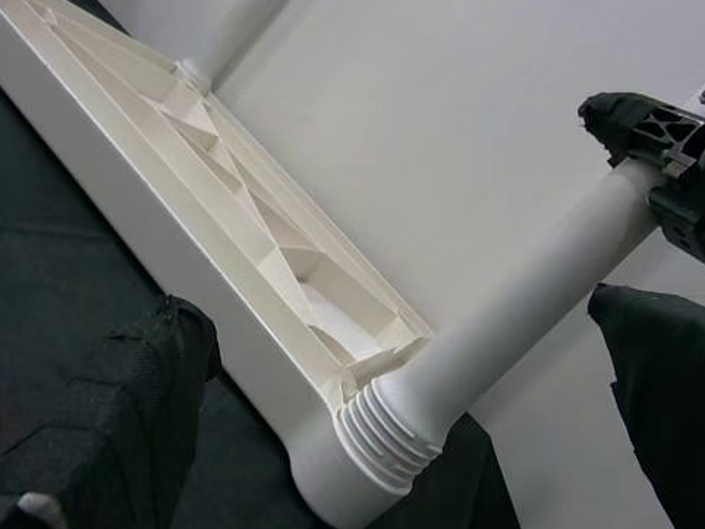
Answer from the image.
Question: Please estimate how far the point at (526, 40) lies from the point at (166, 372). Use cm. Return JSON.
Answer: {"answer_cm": 65.6}

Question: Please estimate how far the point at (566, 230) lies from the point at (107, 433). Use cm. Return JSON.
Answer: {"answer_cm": 25.0}

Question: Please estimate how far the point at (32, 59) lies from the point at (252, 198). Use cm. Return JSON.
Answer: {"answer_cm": 19.6}

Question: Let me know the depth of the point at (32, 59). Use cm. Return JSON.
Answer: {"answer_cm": 37.6}

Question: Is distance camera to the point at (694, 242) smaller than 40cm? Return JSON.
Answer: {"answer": true}

